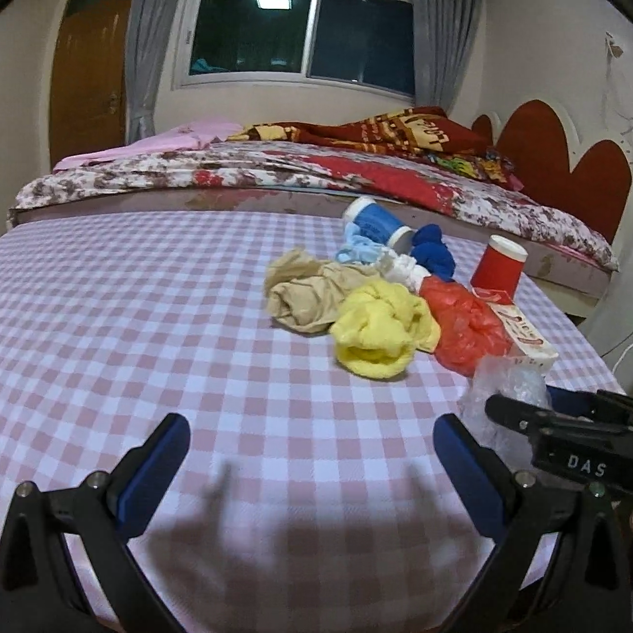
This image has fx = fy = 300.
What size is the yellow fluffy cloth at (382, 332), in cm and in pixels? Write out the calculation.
Real size ≈ 7.0 cm
Endpoints: (355, 289), (405, 367)
Apparent size = √((405 − 355)² + (367 − 289)²) = 93 px
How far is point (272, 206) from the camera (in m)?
0.535
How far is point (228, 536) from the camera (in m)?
0.117
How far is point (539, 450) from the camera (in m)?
0.101
